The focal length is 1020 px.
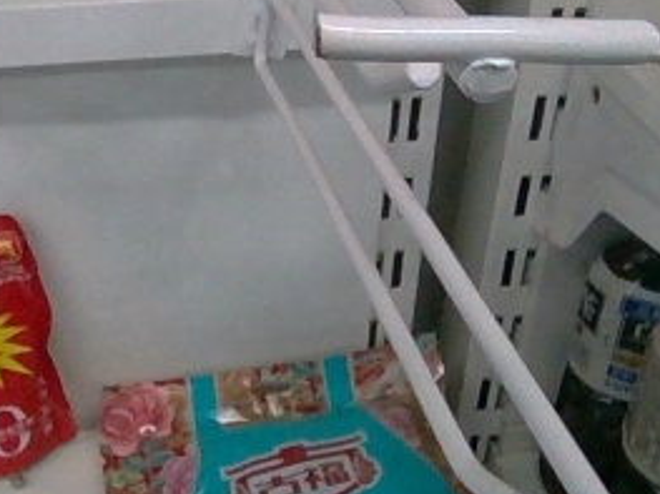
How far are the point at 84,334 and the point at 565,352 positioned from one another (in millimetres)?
284

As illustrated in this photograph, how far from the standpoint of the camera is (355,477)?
51.8cm

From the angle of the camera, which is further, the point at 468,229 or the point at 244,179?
the point at 468,229

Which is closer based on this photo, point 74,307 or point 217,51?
point 217,51

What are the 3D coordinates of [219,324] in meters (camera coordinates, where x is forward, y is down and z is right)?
(0.571, 0.044, -0.063)

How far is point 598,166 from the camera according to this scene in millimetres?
518

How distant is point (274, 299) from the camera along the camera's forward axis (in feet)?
1.88

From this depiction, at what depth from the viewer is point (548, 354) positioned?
64.0 cm

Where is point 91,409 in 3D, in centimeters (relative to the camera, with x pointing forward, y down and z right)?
(57.4, 9.4, -13.7)

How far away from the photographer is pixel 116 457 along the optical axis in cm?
55.3

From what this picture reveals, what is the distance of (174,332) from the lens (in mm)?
566

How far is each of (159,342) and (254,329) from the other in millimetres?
55

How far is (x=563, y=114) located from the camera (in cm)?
54.9

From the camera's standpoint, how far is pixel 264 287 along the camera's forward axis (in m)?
0.57

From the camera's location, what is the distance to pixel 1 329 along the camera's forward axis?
52.0cm

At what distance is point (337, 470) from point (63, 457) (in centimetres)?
16.0

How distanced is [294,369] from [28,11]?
26.9 centimetres

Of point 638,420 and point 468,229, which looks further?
point 468,229

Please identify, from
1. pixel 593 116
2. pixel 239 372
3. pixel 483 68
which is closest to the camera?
pixel 483 68

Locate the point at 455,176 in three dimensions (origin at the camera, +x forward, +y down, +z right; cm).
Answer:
(60.1, -4.1, 7.1)

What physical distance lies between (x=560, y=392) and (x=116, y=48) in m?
0.35

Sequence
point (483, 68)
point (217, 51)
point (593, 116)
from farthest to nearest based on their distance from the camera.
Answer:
point (593, 116) → point (217, 51) → point (483, 68)

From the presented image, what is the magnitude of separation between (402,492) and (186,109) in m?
0.21
